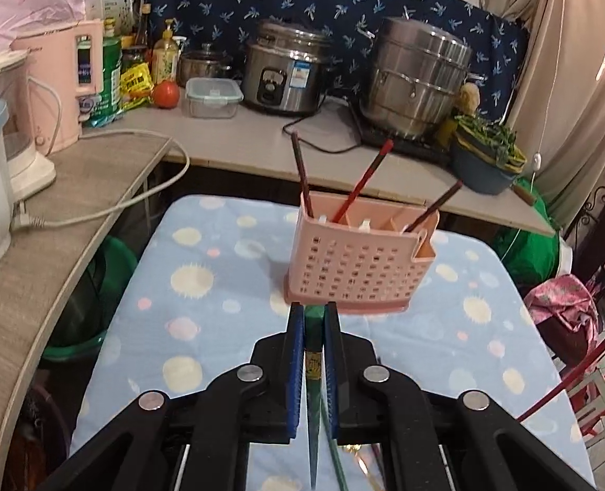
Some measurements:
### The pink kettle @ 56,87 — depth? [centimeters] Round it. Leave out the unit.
41

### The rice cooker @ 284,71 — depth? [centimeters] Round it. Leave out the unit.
76

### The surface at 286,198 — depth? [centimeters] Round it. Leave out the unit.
72

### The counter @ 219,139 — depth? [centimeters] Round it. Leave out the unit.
68

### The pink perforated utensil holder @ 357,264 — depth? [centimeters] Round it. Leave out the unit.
39

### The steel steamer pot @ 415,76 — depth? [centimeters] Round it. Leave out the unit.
70

